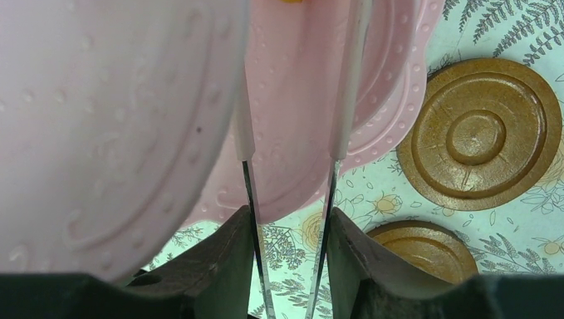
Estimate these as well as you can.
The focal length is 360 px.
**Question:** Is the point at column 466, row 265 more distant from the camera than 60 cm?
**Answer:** No

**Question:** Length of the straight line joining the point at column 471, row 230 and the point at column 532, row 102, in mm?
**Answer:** 105 mm or so.

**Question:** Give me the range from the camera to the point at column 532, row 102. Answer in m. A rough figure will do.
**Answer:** The depth is 0.23 m.

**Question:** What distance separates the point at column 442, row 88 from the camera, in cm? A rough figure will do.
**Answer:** Looks like 24 cm.

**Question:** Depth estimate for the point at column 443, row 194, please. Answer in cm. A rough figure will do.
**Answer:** About 26 cm.

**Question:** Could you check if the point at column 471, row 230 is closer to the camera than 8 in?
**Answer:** No

